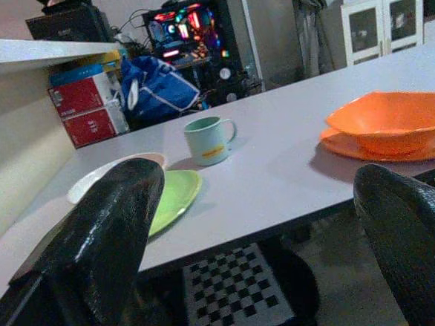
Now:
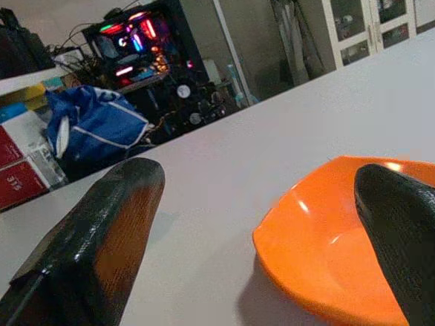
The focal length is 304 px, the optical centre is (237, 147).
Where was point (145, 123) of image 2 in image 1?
[197, 93]
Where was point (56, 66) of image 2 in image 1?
[116, 42]
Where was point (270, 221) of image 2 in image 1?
[334, 117]
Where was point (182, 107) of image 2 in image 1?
[222, 86]
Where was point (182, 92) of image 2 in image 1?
[224, 74]
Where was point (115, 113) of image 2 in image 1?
[174, 81]
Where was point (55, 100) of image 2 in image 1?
[129, 64]
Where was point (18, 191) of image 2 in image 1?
[94, 133]
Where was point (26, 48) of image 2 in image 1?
[100, 23]
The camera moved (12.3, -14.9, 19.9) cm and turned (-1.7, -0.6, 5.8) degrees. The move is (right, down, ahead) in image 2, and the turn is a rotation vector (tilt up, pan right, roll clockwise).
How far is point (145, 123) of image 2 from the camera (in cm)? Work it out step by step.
Match in image 1: (197, 93)
Lens distortion: small
Corrected for the turn = (197, 93) rotated by (1.7, 0.6, -5.8) degrees = (194, 88)
Disparity in x = 194 - 145 = 49 px
Pixels from centre = 194 - 237 = -43 px
Depth = (focal length · move right - pixels from centre · move ahead) / disparity = (304 · 12.3 - (-43) · 19.9) / 49 = (3739.2 - (-855.7)) / 49 = 4594.9 / 49 = 93.8 cm
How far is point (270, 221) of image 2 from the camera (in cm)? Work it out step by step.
Match in image 1: (334, 117)
Lens distortion: small
Corrected for the turn = (334, 117) rotated by (1.7, 0.6, -5.8) degrees = (334, 98)
Disparity in y = 98 - 221 = -123 px
Pixels from centre = 98 - 147 = -49 px
Depth = (focal length · move down - pixels from centre · move ahead) / disparity = (304 · (-14.9) - (-49) · 19.9) / (-123) = (-4529.6 - (-975.1)) / (-123) = -3554.5 / (-123) = 28.9 cm
